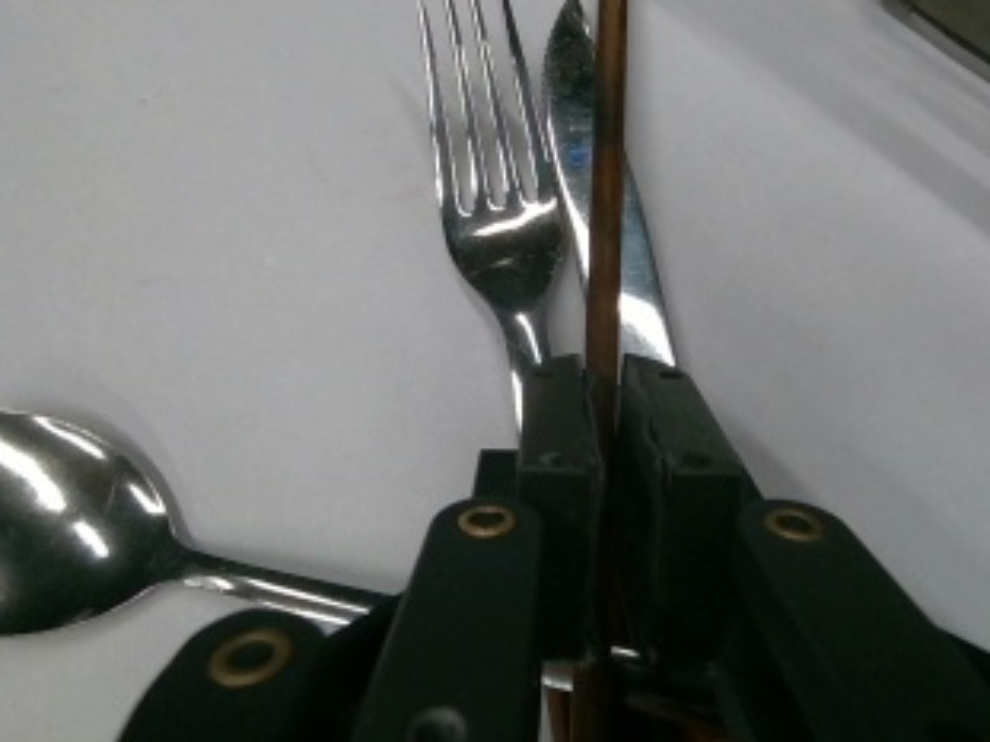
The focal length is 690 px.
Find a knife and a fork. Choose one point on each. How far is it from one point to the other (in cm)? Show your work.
Knife: at (568, 71), depth: about 15.0 cm
Fork: at (501, 227), depth: about 13.7 cm
Offset across the image: about 3.9 cm
Depth offset = 15.0 - 13.7 = 1.3 cm
Straight-line distance = sqrt(offset across the image^2 + depth offset^2) = sqrt(3.9^2 + 1.3^2) = 4.1 cm
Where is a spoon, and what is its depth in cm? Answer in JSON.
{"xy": [17, 533], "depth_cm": 11.1}
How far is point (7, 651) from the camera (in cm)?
11.5
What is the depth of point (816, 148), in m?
0.141
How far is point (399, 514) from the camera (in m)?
0.119
